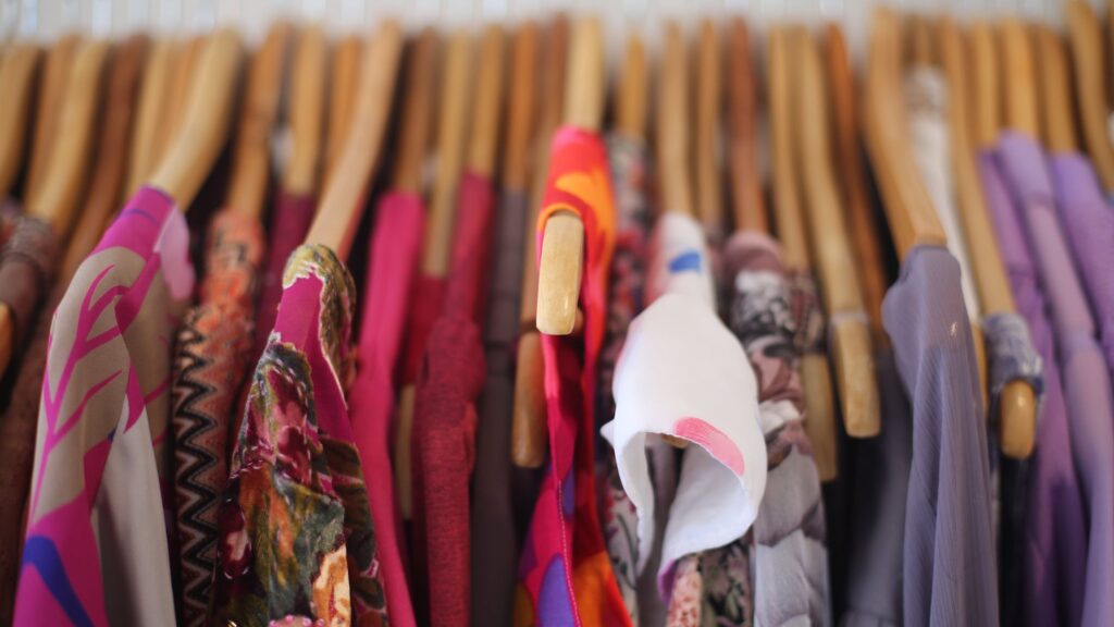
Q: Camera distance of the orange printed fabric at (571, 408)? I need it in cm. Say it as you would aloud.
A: Thirty-nine centimetres.
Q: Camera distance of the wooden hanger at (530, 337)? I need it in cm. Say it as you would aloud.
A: Forty-one centimetres.
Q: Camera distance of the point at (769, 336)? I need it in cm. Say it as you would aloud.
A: Forty-one centimetres.
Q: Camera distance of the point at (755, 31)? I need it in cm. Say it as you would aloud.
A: Fifty-four centimetres.
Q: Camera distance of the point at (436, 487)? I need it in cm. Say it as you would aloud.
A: Thirty-eight centimetres.
